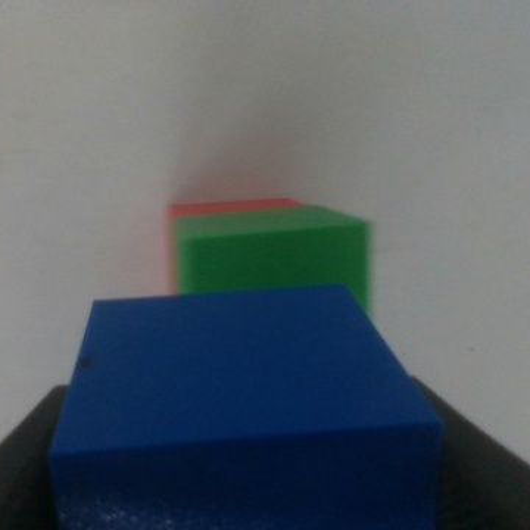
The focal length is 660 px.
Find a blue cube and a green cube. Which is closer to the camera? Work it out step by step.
Blue cube: at (251, 421), depth ~ 10.1 cm
Green cube: at (284, 248), depth ~ 17.7 cm
Depths: 10.1 < 17.7
Answer: blue cube
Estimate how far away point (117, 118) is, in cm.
24.8
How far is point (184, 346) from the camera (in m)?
0.124
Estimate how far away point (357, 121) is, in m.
0.261
